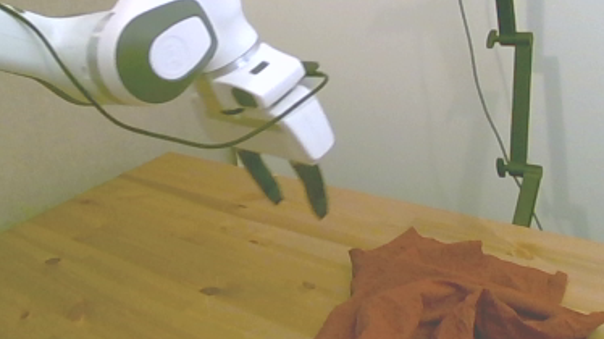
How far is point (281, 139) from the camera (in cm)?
67.1
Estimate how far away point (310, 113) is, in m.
0.631
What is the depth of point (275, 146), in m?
0.692
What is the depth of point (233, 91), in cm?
64.3
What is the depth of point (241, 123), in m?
0.720
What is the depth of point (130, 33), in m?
0.559
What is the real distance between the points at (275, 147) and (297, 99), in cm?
8.7
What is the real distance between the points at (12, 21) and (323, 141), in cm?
32.1
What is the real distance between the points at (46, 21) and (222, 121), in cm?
23.5
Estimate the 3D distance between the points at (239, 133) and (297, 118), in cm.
13.3
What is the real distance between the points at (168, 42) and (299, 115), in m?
0.149
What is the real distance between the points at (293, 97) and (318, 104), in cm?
2.8
